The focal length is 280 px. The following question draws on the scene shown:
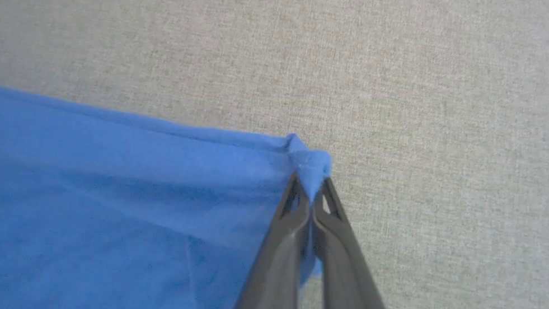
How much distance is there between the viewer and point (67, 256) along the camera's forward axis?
5.89 inches

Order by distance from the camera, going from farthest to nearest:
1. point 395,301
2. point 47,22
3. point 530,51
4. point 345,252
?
1. point 47,22
2. point 530,51
3. point 395,301
4. point 345,252

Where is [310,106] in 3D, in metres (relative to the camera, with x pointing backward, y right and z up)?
(-0.161, 0.022, 0.028)

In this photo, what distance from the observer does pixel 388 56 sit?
16.5 cm

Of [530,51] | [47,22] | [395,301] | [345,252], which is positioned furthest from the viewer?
[47,22]

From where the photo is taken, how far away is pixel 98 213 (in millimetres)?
151

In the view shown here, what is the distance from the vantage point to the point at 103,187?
15.0 cm

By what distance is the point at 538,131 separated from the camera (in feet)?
0.488

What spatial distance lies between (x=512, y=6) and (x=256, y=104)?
18.9 cm

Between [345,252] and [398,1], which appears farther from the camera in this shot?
[398,1]

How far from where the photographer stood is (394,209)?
0.474ft

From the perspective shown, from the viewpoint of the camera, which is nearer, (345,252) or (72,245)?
(345,252)

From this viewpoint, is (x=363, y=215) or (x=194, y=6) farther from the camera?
(x=194, y=6)

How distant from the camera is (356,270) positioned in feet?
0.205

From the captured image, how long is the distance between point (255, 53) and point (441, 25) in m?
0.122

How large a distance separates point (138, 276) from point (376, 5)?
0.695 ft

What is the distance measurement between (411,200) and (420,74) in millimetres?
77

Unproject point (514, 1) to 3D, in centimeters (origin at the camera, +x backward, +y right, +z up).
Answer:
(-17.2, 16.8, 10.7)

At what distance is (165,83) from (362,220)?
140 mm

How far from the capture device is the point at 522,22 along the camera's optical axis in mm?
167

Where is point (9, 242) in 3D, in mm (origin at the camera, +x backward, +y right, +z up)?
(-153, -140, -47)

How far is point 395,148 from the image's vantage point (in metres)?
0.151

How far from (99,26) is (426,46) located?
0.698 feet
